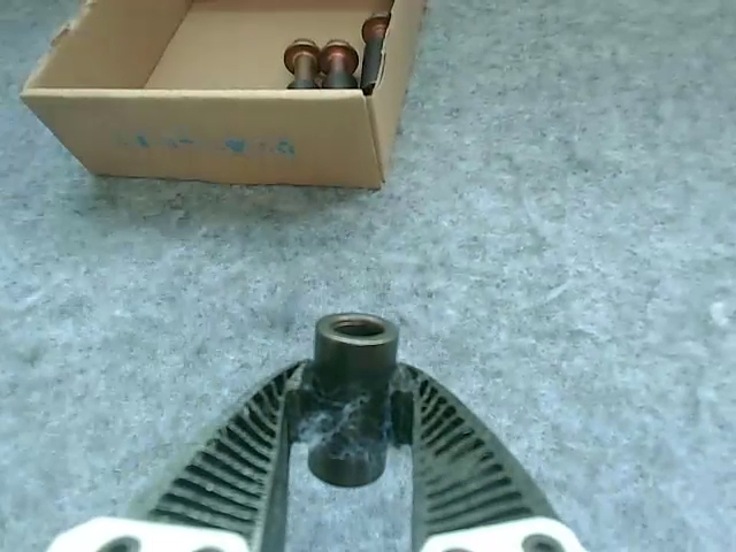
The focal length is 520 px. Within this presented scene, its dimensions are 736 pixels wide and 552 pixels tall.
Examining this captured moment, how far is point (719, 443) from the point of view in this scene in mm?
160

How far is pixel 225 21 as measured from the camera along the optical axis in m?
0.316

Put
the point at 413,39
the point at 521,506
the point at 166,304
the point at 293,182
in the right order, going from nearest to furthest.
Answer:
the point at 521,506 < the point at 166,304 < the point at 293,182 < the point at 413,39

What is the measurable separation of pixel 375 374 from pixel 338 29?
24.7 centimetres

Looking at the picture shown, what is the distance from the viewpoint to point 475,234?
21.3cm

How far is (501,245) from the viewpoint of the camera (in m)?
0.208

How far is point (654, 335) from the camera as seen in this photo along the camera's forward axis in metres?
0.181

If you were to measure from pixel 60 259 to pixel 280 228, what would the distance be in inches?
4.05

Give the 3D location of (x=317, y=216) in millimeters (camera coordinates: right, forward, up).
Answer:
(-28, 230, 26)

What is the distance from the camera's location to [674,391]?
0.170 metres

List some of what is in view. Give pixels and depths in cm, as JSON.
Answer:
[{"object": "dark sleeve", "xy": [357, 339], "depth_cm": 10.5}]

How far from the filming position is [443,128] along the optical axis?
247 millimetres

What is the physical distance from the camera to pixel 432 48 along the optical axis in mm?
279

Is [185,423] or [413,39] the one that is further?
[413,39]

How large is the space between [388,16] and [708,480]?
24.3cm

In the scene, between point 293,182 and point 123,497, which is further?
point 293,182

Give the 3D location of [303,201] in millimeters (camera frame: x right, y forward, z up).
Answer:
(-36, 236, 34)

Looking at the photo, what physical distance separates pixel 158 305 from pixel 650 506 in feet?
0.630
